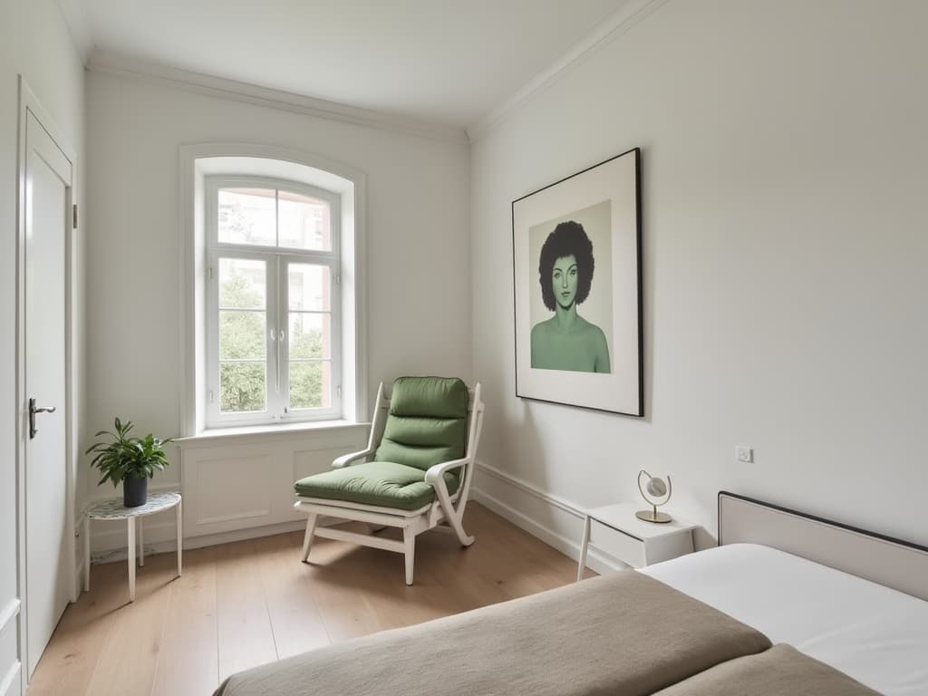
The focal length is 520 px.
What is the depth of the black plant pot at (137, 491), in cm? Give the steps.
Edge pixels: (135, 475), (135, 507)
Actual size ~ 16.2 cm
Size in pixels = 507 - 475 = 32 px
Depth = focal length * actual size / size in pixels = 520 * 16.2 / 32 = 263.2 cm
